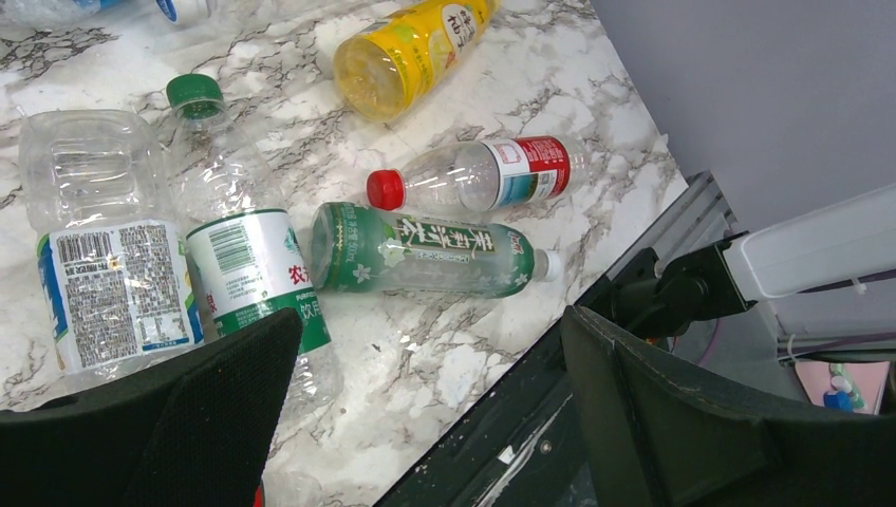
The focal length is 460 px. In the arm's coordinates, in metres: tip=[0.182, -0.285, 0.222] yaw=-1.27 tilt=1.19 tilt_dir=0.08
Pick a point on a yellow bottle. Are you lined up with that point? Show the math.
Yellow bottle: at (393, 60)
Going straight down, the gripper lands at: (311, 346)
Gap right in the image ≈ 0.041 m
Gap up in the image ≈ 0.209 m
Image right, in the arm's axes = (cos(yaw), sin(yaw)) = (cos(-1.27), sin(-1.27)) = (0.296, -0.955)
Image up, in the arm's axes = (-sin(yaw), cos(yaw)) = (0.955, 0.296)
Move = gap right · image right + gap up · image up = 0.041 · (0.296, -0.955) + 0.209 · (0.955, 0.296) = (0.212, 0.023) m
Goal = tip + move = (0.182, -0.285) + (0.212, 0.023) = (0.394, -0.262) m
Distance to move = √(0.212² + 0.023²) = 0.213 m
Lined up (within 0.02 m)? 0.213 ≥ 0.02, so no
